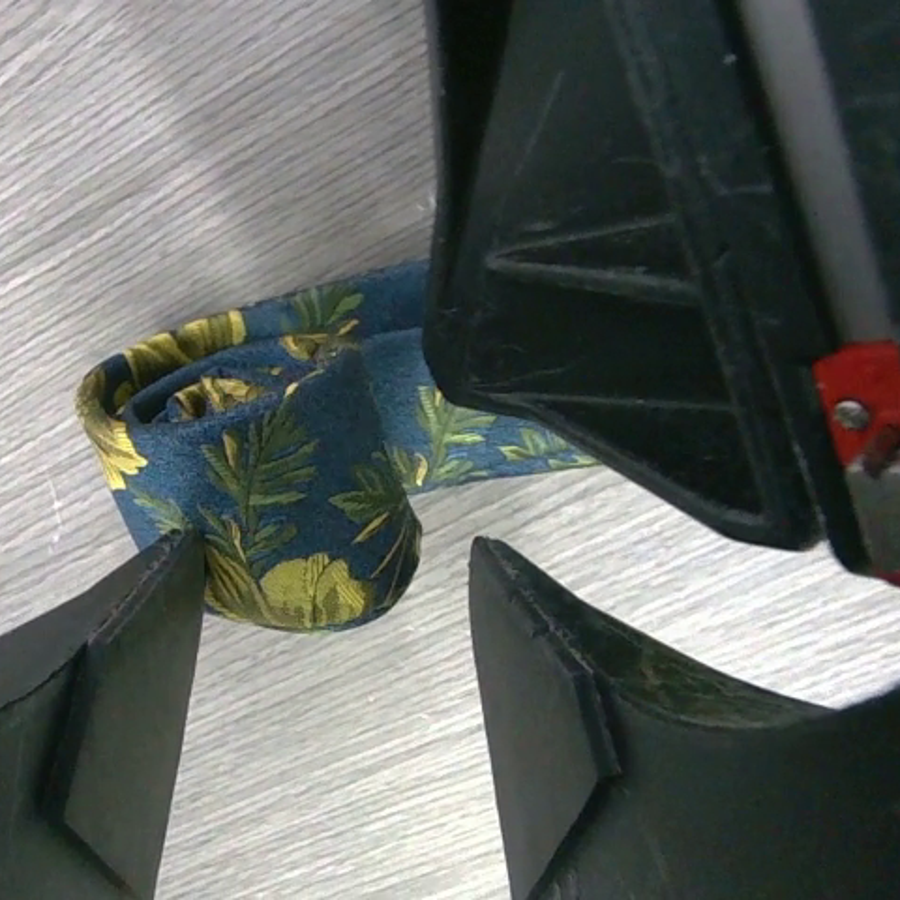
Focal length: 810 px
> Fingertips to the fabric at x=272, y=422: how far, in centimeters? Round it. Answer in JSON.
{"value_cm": 3}
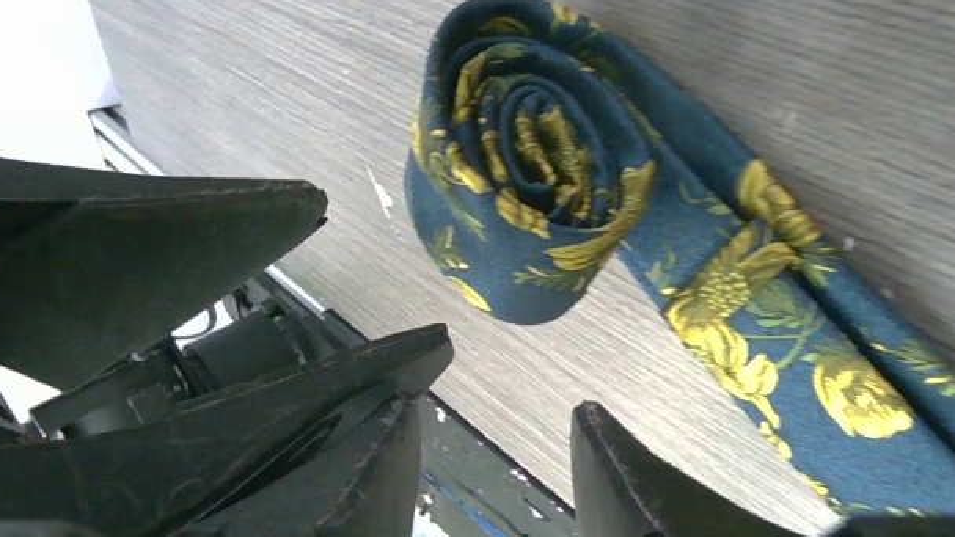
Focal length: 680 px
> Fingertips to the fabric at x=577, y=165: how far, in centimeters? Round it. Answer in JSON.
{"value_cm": 7}
